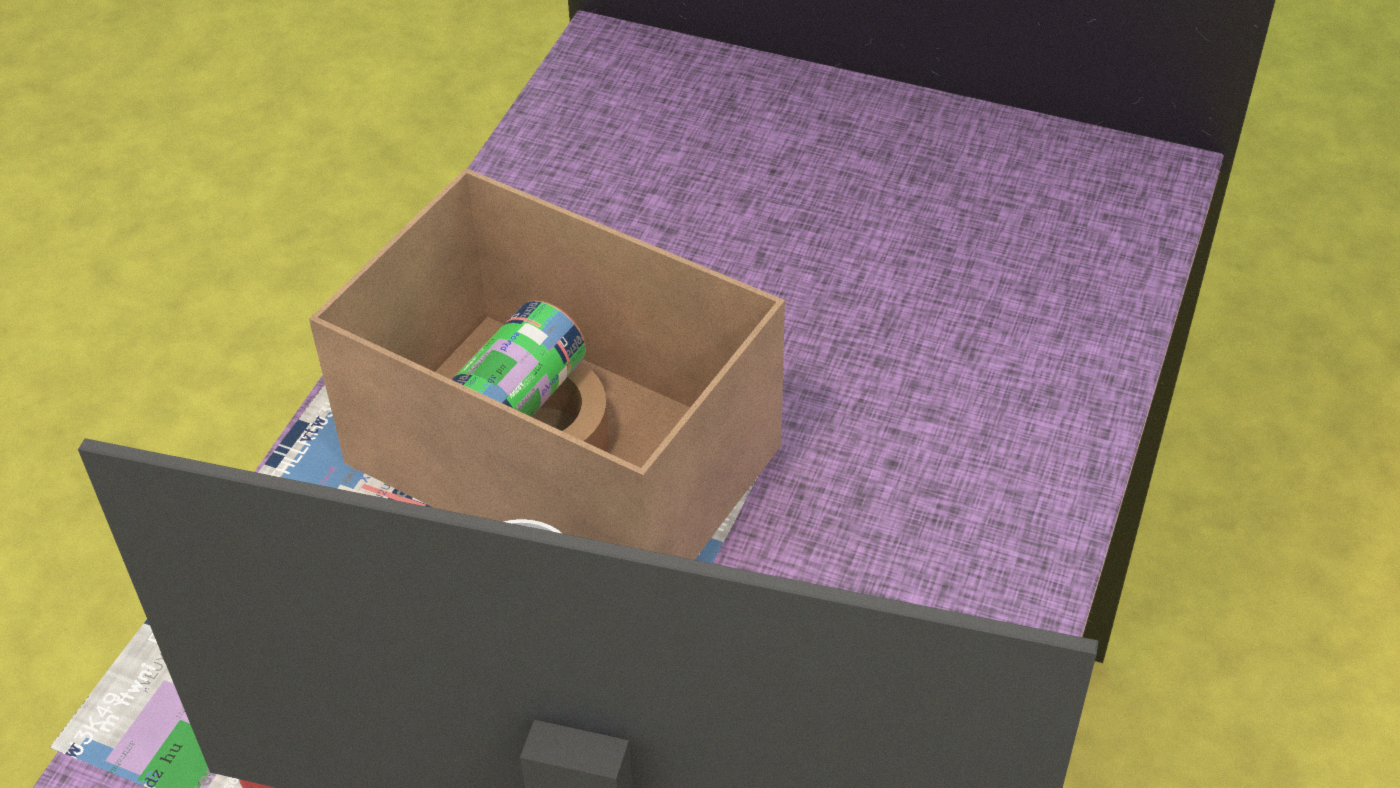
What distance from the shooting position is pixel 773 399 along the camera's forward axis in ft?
4.824

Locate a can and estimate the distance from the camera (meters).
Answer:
(526, 358), 1.446 meters

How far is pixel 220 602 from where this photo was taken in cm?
103.0

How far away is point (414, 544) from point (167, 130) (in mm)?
2404

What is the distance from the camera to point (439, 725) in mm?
1069

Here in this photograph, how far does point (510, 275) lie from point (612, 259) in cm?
12.9

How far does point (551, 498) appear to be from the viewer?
1.382 m

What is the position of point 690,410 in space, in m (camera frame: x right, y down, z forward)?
(-0.007, 0.012, 1.332)

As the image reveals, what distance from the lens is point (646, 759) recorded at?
1.036 metres

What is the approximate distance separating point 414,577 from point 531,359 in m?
0.503

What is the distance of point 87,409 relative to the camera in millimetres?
2730

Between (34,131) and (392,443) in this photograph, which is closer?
(392,443)

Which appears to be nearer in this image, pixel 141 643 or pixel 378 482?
pixel 141 643

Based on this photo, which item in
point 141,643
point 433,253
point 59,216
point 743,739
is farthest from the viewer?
point 59,216

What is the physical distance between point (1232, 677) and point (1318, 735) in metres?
0.126

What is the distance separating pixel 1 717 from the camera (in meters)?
2.377

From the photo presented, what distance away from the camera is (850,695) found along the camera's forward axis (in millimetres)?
937

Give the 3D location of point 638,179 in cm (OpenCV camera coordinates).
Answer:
(-5.8, -20.3, 175.7)
